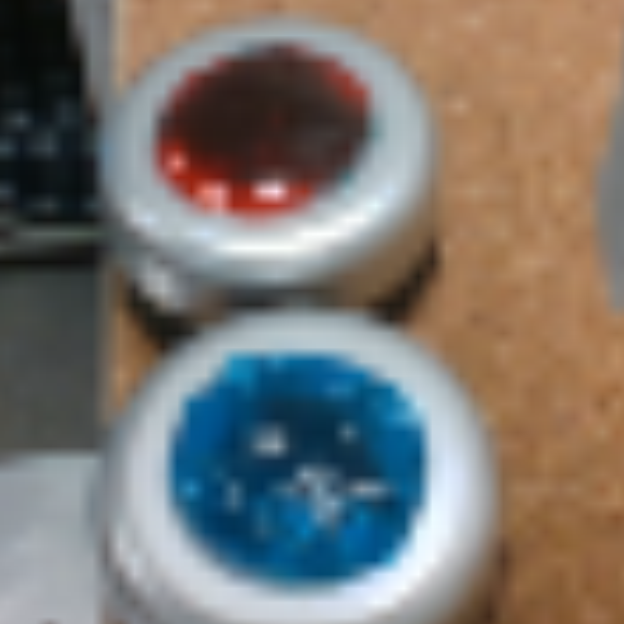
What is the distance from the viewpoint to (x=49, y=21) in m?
2.151

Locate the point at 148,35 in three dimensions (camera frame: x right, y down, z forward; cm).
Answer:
(-4.0, -6.8, 36.3)

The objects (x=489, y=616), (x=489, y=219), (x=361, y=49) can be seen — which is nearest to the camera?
(x=489, y=616)

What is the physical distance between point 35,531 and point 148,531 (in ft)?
1.847

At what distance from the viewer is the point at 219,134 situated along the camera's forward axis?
28.7 cm

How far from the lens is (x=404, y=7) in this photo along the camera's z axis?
363 mm

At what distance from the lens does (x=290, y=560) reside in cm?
23.7

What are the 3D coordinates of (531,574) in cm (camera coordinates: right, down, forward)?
(4.0, 4.8, 27.7)

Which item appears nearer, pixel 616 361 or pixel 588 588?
pixel 588 588

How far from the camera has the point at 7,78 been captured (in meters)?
2.100

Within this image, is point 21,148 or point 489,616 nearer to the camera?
point 489,616

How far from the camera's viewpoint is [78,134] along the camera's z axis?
6.658 ft

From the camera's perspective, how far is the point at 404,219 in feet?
0.936

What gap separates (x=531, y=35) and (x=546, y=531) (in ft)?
0.426

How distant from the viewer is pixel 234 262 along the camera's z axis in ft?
0.920

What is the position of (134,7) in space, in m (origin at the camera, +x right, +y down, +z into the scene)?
(-0.044, -0.077, 0.369)

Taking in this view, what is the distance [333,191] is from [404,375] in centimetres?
4.3

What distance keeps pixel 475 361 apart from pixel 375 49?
6.7 centimetres

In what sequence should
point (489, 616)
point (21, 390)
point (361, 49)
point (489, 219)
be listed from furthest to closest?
point (21, 390) > point (489, 219) > point (361, 49) > point (489, 616)

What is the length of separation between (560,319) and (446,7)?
9.5 cm

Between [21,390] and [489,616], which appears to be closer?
[489,616]

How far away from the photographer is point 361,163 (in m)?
0.285
